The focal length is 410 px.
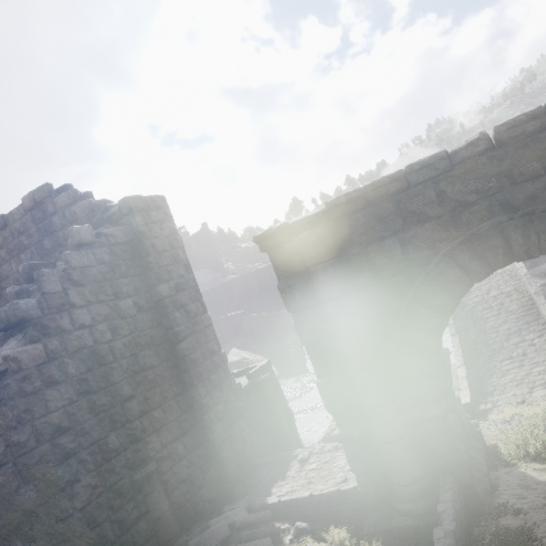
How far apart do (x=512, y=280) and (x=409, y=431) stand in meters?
15.4

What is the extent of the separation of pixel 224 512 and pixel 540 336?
13442 millimetres

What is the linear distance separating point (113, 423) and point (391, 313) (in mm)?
5710

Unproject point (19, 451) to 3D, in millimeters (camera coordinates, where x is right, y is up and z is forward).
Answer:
(-3884, -2788, 6902)

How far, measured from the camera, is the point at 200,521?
8.81 m

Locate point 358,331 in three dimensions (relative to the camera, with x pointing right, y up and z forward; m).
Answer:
(1.43, -0.97, 6.64)

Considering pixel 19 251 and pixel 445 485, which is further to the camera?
pixel 19 251

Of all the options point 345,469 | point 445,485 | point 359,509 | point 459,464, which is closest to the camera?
point 445,485

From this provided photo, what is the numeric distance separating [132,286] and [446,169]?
712 cm

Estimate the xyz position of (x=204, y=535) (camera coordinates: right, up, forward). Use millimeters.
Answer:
(-1212, -4827, 7777)

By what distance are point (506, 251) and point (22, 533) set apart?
27.3 feet

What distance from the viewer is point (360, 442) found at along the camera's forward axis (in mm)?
7143

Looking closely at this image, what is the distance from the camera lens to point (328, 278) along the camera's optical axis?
668 centimetres

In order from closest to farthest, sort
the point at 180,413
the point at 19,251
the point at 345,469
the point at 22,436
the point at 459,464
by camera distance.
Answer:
1. the point at 459,464
2. the point at 22,436
3. the point at 345,469
4. the point at 180,413
5. the point at 19,251

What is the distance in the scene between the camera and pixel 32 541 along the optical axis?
21.7 ft

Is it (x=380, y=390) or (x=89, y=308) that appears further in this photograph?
(x=89, y=308)

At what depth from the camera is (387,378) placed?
666 centimetres

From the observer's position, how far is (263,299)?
54.3 m

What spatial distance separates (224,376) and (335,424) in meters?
4.04

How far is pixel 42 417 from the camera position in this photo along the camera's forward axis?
289 inches

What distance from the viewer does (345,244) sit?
22.4 feet

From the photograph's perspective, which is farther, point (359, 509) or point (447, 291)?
point (359, 509)

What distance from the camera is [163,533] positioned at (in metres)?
8.23
